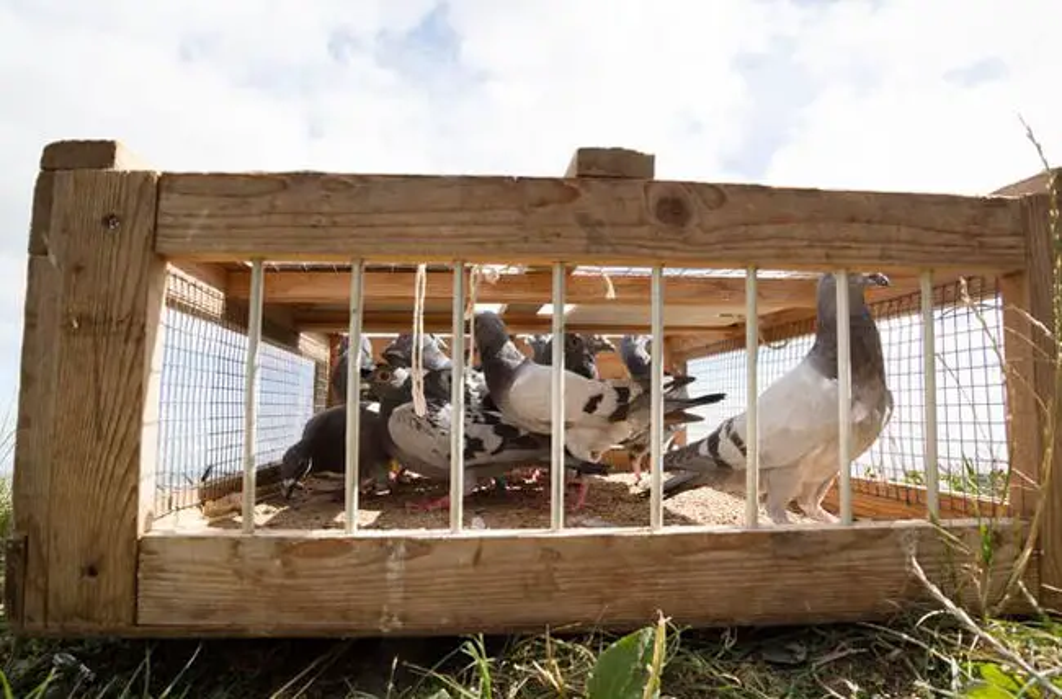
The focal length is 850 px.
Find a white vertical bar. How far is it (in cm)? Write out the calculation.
Pixel: (250, 396)
Edge pixels: (247, 533), (257, 258)
Span in the image = sqrt((257 - 247)^2 + (533 - 258)^2) = 275 px
Actual span: about 27.0 cm
Distance = focal length * actual span / span in the image = 850 * 27.0 / 275 = 83.5 cm
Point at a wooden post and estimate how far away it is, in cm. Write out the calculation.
Pixel: (85, 391)
Edge pixels: (75, 631), (100, 141)
Span in the image = sqrt((100 - 75)^2 + (631 - 141)^2) = 491 px
Actual span: about 46.5 cm
Distance = focal length * actual span / span in the image = 850 * 46.5 / 491 = 80.5 cm
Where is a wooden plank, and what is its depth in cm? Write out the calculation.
Pixel: (544, 580)
Edge pixels: (146, 587), (1008, 567)
Span in the image = sqrt((1008 - 146)^2 + (587 - 567)^2) = 862 px
Actual span: about 83.5 cm
Distance = focal length * actual span / span in the image = 850 * 83.5 / 862 = 82.3 cm
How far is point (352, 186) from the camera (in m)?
0.847
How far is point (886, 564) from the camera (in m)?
0.864
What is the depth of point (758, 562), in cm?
84.7
